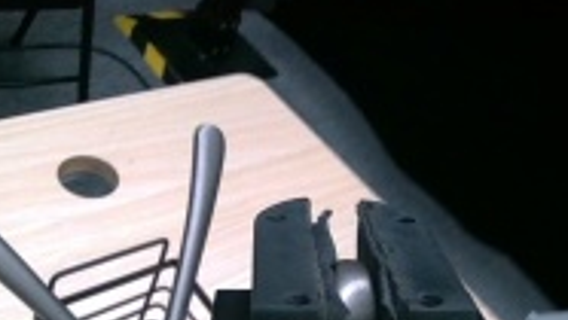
- What distance is the spot at (279, 153) from the camera at? Report lengths in cm. Round it. Answer in a sentence.
- The spot at (279, 153) has a depth from the camera of 65 cm.
- Distance of the rounded steel handle near (352, 309) from the lens? Report lengths in cm. Round it. Answer in a sentence.
- The camera is separated from the rounded steel handle near (352, 309) by 9 cm.
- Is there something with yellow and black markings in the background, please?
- Yes, near the top
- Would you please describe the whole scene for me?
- A pale table with rounded corners and a round hole fills much of the left side, with a dark wire rack and smooth silvery handles near the bottom edge. Dark gripper jaws reach in from the bottom, with a shiny, rounded metallic object between them. Beyond the table are a grey floor, a dark area on the right and something with yellow and black markings at the top.
- Tell me how far into the scene the spot at (242, 278) sits, measured from the camera. Report lengths in cm. Round it. Answer in a sentence.
- The spot at (242, 278) has a depth from the camera of 52 cm.
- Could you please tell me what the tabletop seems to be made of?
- Light-coloured wood
